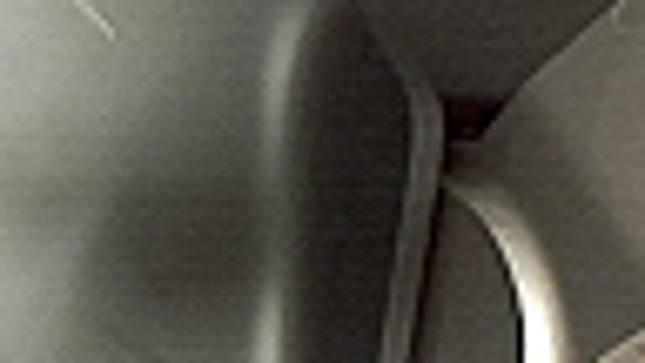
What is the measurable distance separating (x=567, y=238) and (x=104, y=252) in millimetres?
138

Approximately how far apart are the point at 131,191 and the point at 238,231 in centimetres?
4.1

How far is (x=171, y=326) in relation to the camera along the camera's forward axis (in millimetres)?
204

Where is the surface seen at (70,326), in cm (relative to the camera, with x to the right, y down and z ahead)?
(-8.4, 4.8, 18.9)

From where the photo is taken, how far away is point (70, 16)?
0.610ft

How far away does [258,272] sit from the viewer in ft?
0.704

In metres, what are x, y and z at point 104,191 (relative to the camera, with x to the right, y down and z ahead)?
(-0.072, 0.003, 0.192)

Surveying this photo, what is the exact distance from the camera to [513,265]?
17.3 cm

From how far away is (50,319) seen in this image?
186mm

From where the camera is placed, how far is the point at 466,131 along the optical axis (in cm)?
28.0

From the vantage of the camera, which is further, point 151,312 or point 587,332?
point 151,312

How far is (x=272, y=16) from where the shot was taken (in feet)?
0.697

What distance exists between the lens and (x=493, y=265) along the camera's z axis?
0.179 m

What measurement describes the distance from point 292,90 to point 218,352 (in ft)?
0.318

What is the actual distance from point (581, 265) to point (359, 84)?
0.280ft

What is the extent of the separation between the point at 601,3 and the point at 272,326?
0.218 meters

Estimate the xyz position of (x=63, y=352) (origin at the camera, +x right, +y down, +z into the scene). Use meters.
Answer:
(-0.087, 0.057, 0.188)

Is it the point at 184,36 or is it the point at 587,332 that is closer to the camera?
the point at 587,332

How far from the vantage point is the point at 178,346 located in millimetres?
205

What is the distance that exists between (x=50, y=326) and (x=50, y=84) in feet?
0.261

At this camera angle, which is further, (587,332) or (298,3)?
(298,3)
